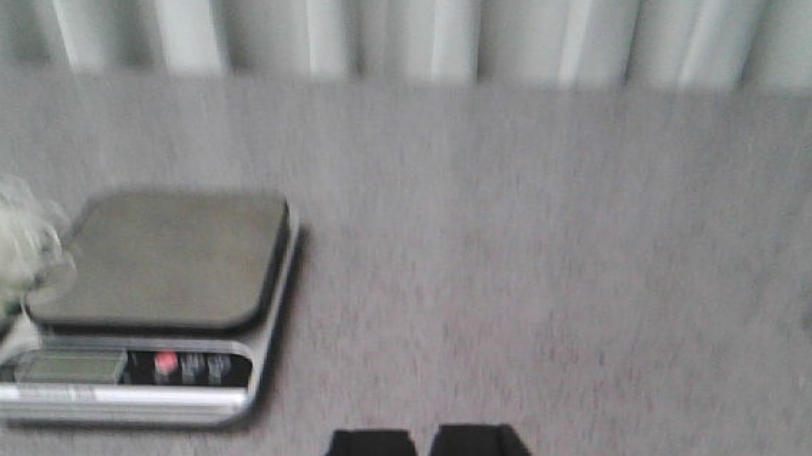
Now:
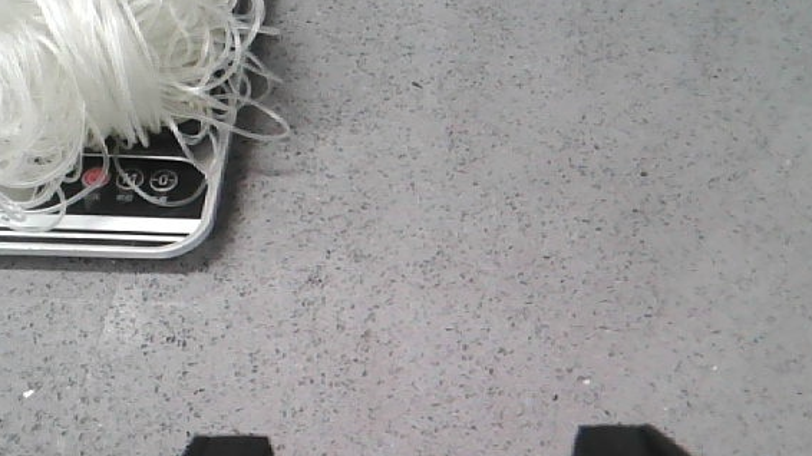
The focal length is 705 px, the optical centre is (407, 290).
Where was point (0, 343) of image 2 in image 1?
out of view
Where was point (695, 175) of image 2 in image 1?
[643, 359]
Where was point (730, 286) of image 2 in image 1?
[677, 446]
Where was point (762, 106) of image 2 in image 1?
[694, 307]
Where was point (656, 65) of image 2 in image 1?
[607, 276]
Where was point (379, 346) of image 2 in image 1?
out of view
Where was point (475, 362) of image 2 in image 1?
out of view
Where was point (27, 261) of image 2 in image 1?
[104, 427]
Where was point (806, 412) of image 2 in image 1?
out of view
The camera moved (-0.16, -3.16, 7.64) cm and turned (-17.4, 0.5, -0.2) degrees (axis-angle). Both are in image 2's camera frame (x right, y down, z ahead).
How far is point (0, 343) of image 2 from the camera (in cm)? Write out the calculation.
Match in image 1: out of view, so can't triangulate
Depth by eye ≈ 29.0 cm
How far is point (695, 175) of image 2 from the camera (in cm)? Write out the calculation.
Match in image 1: (643, 359)
Lens distortion: small
Corrected for the turn = (643, 359) rotated by (17.4, -0.5, 0.2) degrees = (640, 144)
Disparity in x = 640 - 695 = -55 px
Pixels from centre = 640 - 407 = 233 px
Depth = (focal length * move right - pixels from centre * move ahead) / disparity = (705 * (-0.16) - 233 * 7.64) / (-55) = (-112.8 - 1780.12) / (-55) = -1892.92 / (-55) = 34.4 cm
